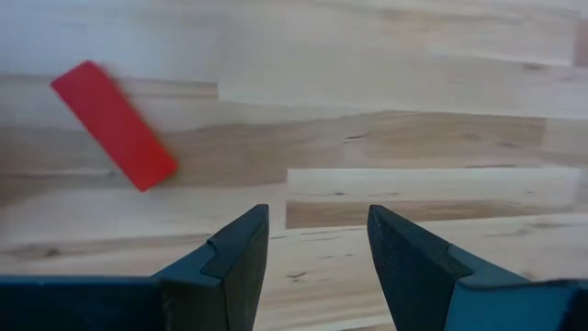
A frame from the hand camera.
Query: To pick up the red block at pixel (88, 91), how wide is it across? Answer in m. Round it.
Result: 0.03 m
